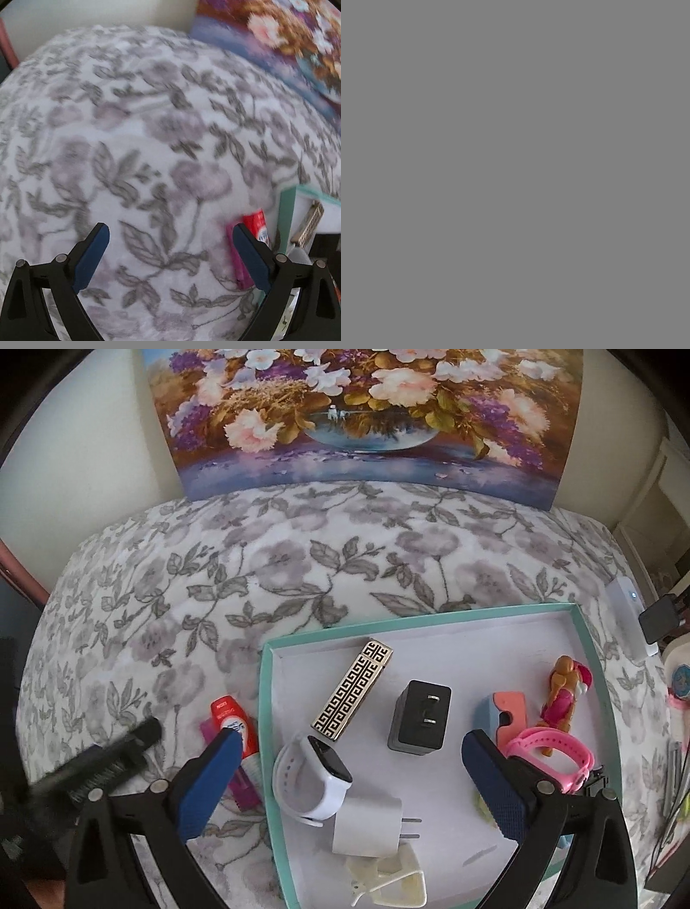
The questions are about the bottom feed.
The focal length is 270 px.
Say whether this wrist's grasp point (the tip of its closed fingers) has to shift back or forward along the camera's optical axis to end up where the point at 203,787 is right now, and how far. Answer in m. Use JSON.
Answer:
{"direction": "back", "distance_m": 0.058}

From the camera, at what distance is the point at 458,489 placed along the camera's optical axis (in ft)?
0.99

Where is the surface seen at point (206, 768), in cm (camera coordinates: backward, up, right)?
(-7.6, -4.0, -5.0)

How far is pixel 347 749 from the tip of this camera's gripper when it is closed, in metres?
0.07

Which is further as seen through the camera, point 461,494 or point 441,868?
point 461,494

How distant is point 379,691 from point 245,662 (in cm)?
11.8

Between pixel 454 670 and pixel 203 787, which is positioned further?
pixel 454 670

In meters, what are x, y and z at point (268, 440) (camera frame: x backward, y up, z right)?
(-0.265, 0.291, -0.111)

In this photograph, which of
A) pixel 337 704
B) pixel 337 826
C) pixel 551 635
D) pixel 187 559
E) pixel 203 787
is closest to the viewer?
pixel 203 787

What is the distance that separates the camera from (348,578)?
0.25m

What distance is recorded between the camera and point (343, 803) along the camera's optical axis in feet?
0.49

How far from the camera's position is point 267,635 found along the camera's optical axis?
23.1 centimetres

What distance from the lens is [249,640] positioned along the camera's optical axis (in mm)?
230

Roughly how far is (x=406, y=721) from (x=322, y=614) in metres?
0.13

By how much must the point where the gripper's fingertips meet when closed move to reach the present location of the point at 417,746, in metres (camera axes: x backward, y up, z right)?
(-0.012, -0.017, 0.037)

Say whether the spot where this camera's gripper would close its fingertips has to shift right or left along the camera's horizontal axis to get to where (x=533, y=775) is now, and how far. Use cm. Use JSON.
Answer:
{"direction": "right", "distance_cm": 6.0}

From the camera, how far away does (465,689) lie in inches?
7.77

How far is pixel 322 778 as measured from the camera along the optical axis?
142 mm

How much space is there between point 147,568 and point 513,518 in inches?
20.68

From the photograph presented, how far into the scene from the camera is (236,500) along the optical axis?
0.32 m

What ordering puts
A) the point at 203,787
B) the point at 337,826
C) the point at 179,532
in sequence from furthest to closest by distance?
1. the point at 179,532
2. the point at 337,826
3. the point at 203,787

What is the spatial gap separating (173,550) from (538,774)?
435 mm

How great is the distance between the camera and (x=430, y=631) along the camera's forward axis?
0.686ft

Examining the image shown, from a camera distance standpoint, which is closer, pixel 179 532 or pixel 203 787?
pixel 203 787

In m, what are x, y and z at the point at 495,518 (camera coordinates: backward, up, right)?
(-0.277, 0.177, 0.193)

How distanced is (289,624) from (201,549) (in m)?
0.19

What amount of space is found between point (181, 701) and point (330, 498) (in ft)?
0.96
